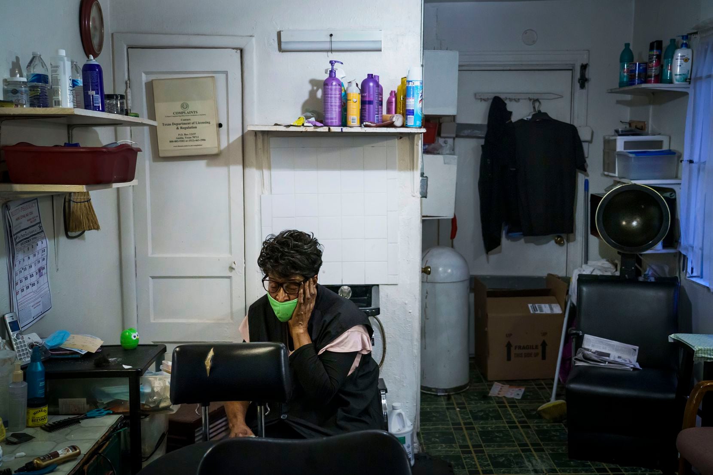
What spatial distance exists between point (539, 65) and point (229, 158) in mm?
2547

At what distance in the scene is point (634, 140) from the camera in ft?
12.9

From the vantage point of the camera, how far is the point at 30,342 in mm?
2289

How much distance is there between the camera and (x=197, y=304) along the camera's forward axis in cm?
324

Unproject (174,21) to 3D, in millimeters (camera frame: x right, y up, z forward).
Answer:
(-877, 1043, 3096)

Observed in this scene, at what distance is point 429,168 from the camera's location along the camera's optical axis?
420cm

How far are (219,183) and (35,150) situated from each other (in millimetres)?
1227

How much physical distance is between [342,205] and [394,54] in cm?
78

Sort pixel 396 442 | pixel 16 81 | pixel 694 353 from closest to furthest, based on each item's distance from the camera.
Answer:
pixel 396 442 < pixel 16 81 < pixel 694 353

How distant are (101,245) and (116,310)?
1.20 feet

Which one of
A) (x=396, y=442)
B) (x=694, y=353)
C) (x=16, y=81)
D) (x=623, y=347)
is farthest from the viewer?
(x=623, y=347)

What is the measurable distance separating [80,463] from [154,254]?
1.51 metres

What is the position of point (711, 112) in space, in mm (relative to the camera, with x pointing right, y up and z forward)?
(1804, 637, 3262)

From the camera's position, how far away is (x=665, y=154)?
147 inches

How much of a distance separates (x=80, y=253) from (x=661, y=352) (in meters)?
2.90

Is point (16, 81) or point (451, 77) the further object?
point (451, 77)

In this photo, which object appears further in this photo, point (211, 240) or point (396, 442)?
point (211, 240)

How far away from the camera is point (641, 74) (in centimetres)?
389

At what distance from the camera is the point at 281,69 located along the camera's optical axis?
123 inches

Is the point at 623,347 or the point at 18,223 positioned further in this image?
the point at 623,347

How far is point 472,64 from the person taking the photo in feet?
15.1

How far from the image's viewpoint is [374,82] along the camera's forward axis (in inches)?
118

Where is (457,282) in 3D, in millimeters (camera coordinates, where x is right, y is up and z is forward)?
(649, -293, 4141)
